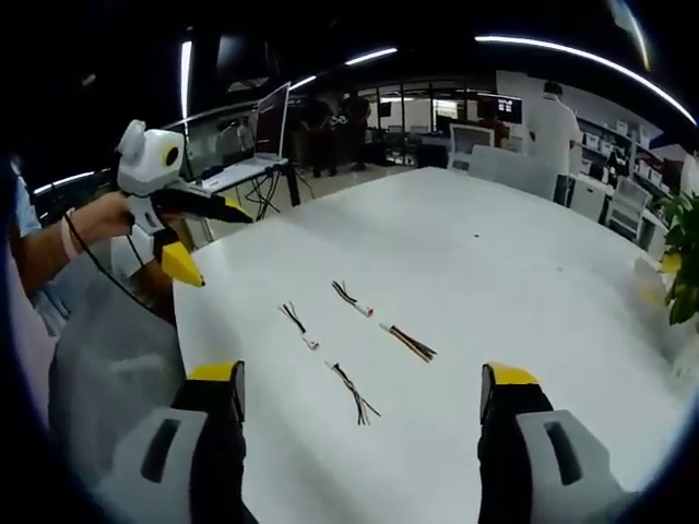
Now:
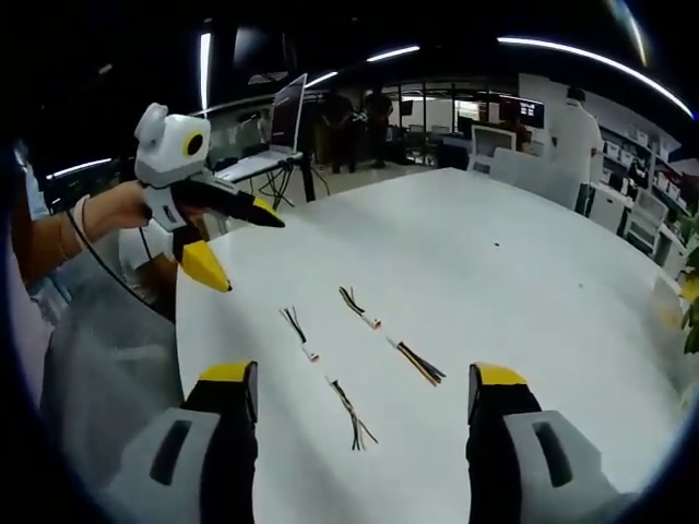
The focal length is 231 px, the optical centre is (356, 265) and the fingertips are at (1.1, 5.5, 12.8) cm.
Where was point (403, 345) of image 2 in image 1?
[395, 328]
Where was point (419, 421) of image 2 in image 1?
[417, 394]
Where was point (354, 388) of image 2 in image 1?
[354, 369]
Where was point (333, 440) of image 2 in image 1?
[338, 417]
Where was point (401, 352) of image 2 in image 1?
[393, 334]
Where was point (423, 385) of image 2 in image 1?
[416, 363]
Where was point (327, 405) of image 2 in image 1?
[329, 387]
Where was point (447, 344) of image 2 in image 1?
[435, 326]
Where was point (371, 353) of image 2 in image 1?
[366, 337]
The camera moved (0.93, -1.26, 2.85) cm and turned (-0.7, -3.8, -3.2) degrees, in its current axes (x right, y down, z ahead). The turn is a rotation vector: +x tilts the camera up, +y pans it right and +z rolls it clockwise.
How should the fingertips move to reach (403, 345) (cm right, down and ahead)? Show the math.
Match in image 1: (395, 328)
Lens distortion: too large to triangulate
Depth by eye ≈ 25.3 cm
Right of the camera ≈ 5.5 cm
Down from the camera ≈ 9.3 cm
From the fingertips = (right, down, depth) − fingertips = (5.5, 9.3, 25.3) − (1.1, 5.5, 12.8) = (4.4, 3.8, 12.5) cm
Between the fingers? no
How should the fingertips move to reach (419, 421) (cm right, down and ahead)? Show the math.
Match in image 1: (417, 394)
Lens distortion: too large to triangulate
Depth by eye ≈ 17.7 cm
Right of the camera ≈ 6.0 cm
Down from the camera ≈ 14.9 cm
From the fingertips = (right, down, depth) − fingertips = (6.0, 14.9, 17.7) − (1.1, 5.5, 12.8) = (4.9, 9.4, 4.9) cm
Between the fingers? no
